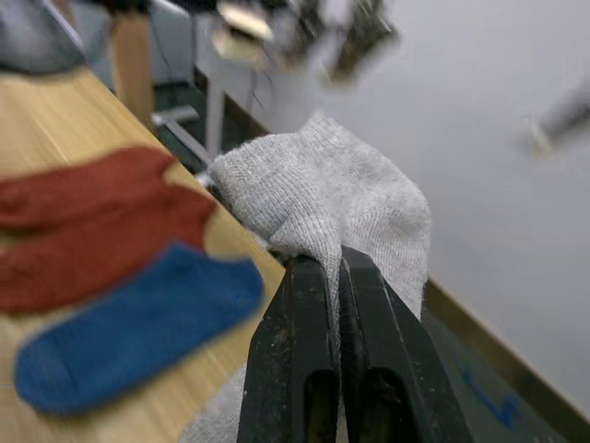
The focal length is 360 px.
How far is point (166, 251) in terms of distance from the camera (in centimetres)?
30.7

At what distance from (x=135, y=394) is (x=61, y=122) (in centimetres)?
33.3

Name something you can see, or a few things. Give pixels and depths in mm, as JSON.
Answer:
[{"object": "grey sock", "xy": [323, 198], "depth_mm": 99}]

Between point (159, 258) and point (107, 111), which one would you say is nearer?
point (159, 258)

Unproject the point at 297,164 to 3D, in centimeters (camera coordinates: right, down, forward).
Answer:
(0.1, -1.6, 10.8)

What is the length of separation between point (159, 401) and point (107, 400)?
3.1 cm

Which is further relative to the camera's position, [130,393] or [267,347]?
[130,393]

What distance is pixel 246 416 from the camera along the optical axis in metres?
0.054

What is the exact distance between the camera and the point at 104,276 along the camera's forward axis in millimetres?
278

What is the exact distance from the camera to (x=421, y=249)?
4.98 inches

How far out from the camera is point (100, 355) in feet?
0.741

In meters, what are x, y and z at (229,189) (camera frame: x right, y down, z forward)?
(-0.019, -0.008, 0.104)

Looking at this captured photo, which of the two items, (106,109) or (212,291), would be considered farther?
(106,109)

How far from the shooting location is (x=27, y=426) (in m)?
0.204

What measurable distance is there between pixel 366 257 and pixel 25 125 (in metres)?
0.456

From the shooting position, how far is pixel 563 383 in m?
0.890

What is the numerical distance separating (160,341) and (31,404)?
3.03 inches

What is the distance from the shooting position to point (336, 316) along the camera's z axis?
0.077 metres
